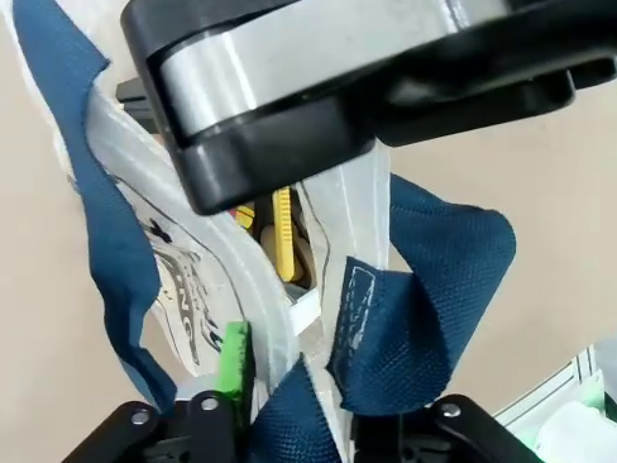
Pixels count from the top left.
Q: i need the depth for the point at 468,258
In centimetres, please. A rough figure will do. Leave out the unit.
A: 10
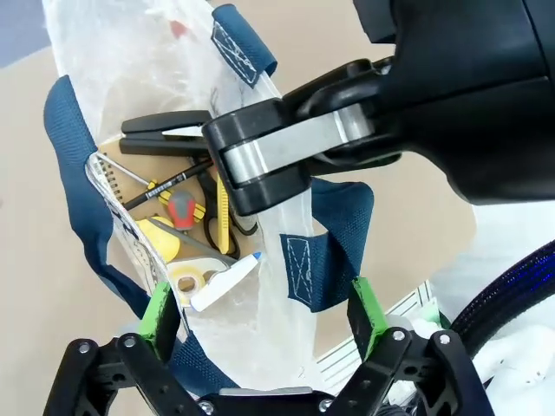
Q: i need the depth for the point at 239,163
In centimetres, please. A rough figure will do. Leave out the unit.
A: 8
